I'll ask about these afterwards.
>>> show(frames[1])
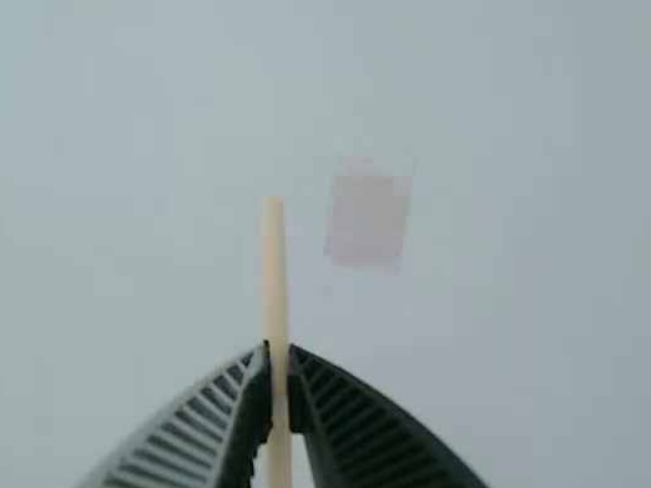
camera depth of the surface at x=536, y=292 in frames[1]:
0.42m.
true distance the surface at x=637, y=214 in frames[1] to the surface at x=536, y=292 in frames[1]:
0.09m.
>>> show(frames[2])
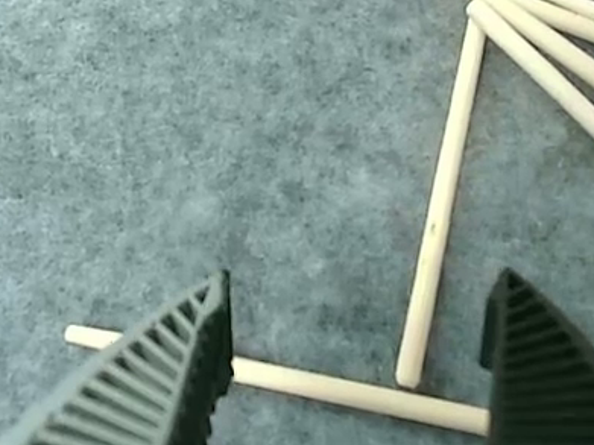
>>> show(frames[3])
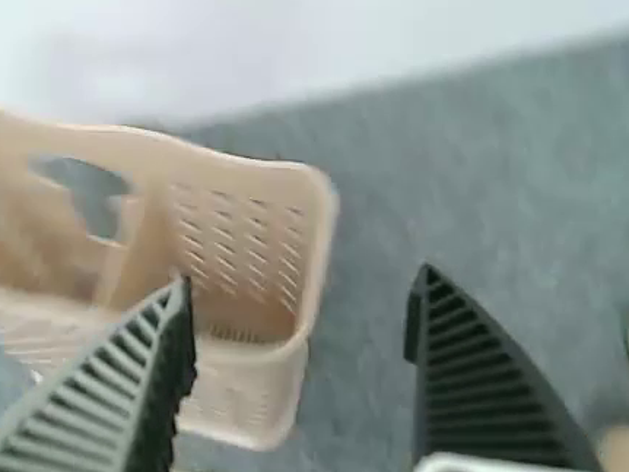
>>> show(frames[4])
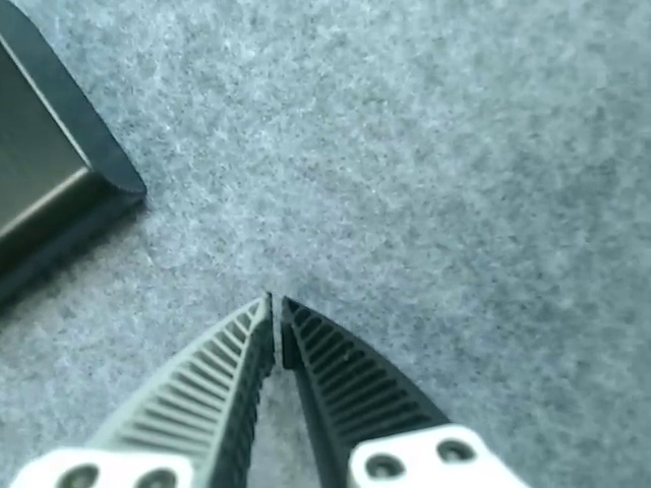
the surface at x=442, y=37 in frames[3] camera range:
0.46m.
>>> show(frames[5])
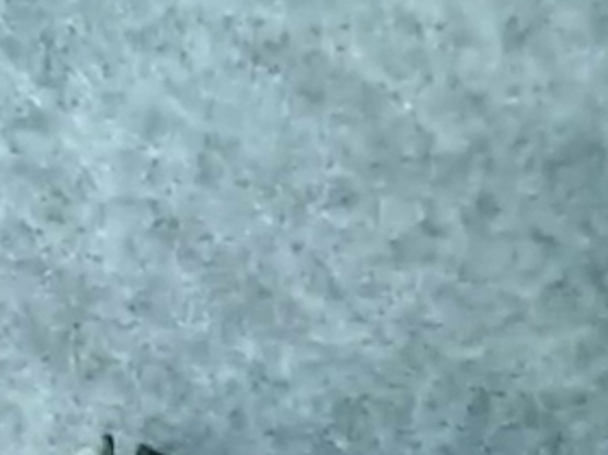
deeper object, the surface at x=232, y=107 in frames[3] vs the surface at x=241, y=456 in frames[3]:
The surface at x=232, y=107 in frames[3].
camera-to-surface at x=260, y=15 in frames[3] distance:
0.39m.
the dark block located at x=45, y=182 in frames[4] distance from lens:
0.11m.
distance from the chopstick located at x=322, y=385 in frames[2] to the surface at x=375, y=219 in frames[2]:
0.04m.
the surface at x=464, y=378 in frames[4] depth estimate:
0.13m.
